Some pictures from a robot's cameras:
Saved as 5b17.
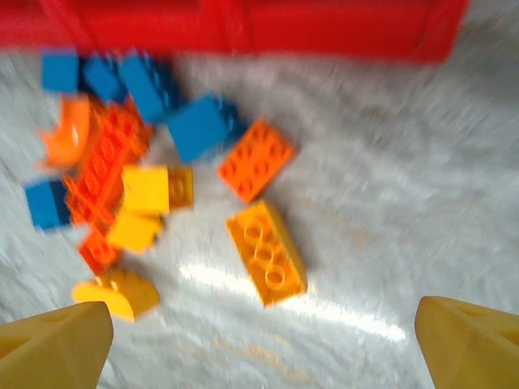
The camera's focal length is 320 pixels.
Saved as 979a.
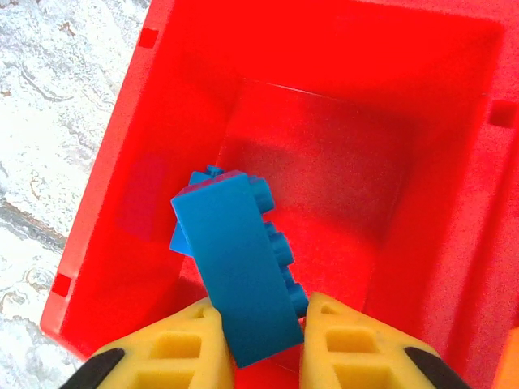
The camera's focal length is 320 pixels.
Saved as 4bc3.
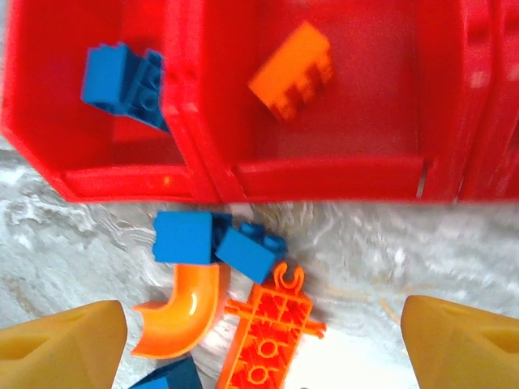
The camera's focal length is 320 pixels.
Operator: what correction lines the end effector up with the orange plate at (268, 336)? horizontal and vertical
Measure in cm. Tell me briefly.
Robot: 0.3 cm right and 7.2 cm down, then it's aligned.
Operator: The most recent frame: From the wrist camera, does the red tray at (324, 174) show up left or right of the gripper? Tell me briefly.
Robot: Right for the red tray at (324, 174).
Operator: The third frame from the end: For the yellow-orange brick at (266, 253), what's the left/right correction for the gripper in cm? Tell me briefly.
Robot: 0.3 cm right or so.
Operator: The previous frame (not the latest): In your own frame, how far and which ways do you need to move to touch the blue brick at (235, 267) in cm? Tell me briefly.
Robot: 0.7 cm left, 2.2 cm up and 0.6 cm back.
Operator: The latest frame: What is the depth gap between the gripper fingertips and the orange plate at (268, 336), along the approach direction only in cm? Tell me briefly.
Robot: Approximately 5.3 cm.
